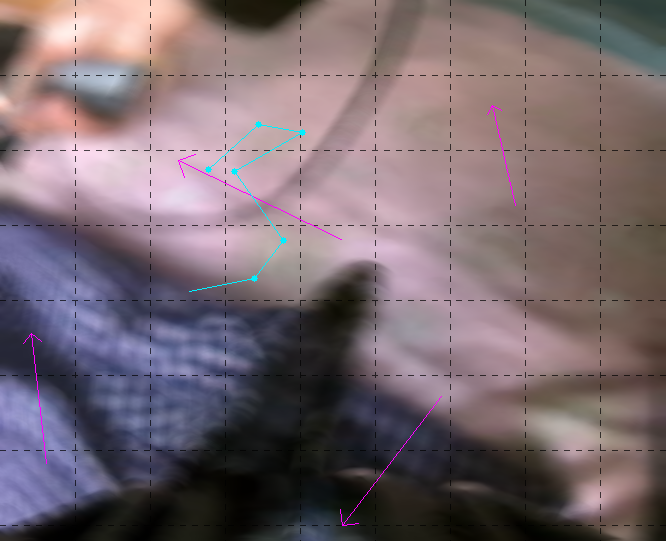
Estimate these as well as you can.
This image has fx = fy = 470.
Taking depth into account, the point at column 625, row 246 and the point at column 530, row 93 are 6.1 inches apart.
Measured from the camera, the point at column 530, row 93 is 13.7 inches away.
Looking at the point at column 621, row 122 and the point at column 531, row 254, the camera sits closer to the point at column 531, row 254.
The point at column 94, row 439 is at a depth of 8.6 inches.
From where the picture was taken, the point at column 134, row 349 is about 9.7 inches away.
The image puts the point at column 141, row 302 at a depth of 10.4 inches.
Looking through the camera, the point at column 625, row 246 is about 10.2 inches away.
